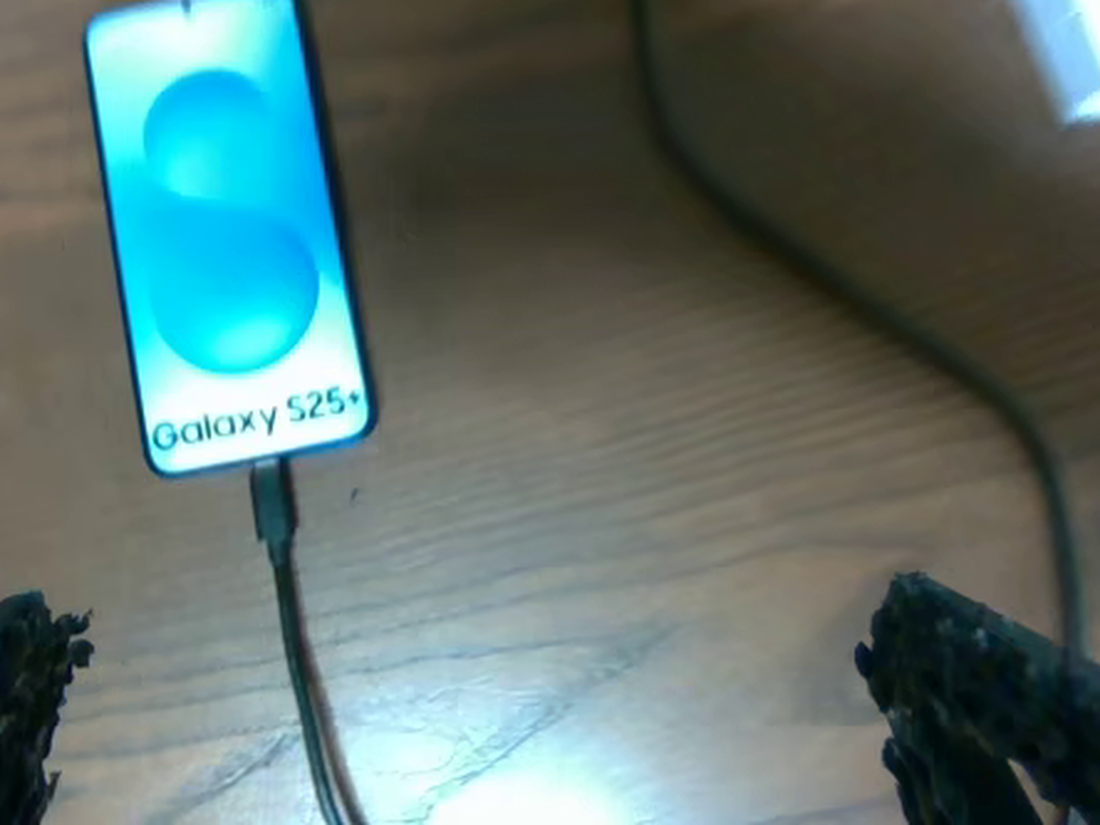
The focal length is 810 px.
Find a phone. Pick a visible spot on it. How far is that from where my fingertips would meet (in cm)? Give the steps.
Where the fingertips would meet: pixel (449, 671), depth ≈ 9.5 cm
Phone: pixel (246, 353), depth ≈ 25.2 cm
Forward = object depth − fingertip depth = 25.2 − 9.5 = 15.7 cm
Right of the fingertips ≈ -6.4 cm
Down from the fingertips ≈ -4.2 cm
Distance = √(forward² + right² + down²) = √(15.7² + (-6.4)² + (-4.2)²) = 17.5 cm
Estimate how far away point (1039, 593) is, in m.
0.243
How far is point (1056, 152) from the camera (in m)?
0.256
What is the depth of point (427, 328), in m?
0.261
